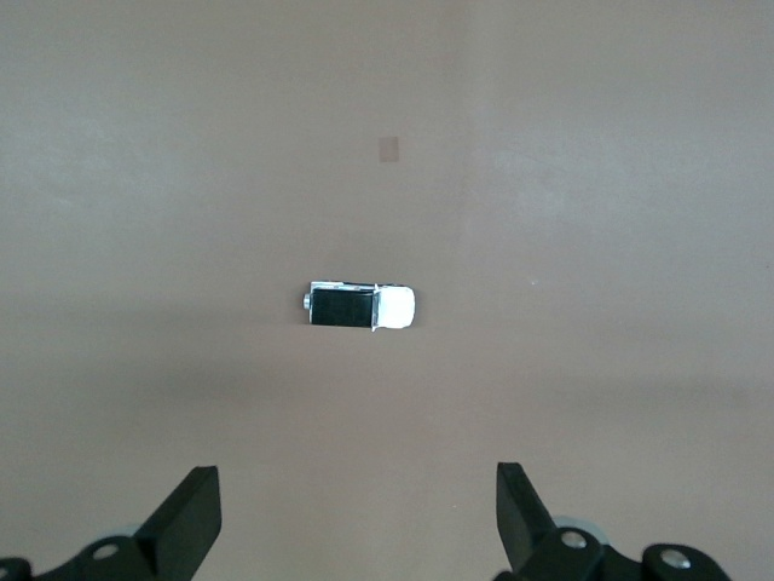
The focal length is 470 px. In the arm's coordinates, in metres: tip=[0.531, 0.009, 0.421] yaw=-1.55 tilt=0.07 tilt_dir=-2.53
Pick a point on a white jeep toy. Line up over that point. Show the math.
White jeep toy: pixel (359, 308)
Spot straight below the gripper: (369, 301)
Offset right in the image ≈ -0.011 m
Offset up in the image ≈ -0.007 m
Image right, in the arm's axes = (cos(yaw), sin(yaw)) = (cos(-1.55), sin(-1.55)) = (0.021, -1.000)
Image up, in the arm's axes = (-sin(yaw), cos(yaw)) = (1.000, 0.021)
Move = offset right × image right + offset up × image up = -0.011 × (0.021, -1.000) + (-0.007) × (1.000, 0.021) = (-0.007, 0.011) m
Goal = tip + move = (0.531, 0.009) + (-0.007, 0.011) = (0.524, 0.020) m
Length of the move = √((-0.007)² + 0.011²) = 0.013 m
Lined up to begin with (within 0.02 m)? 0.013 < 0.02, so yes
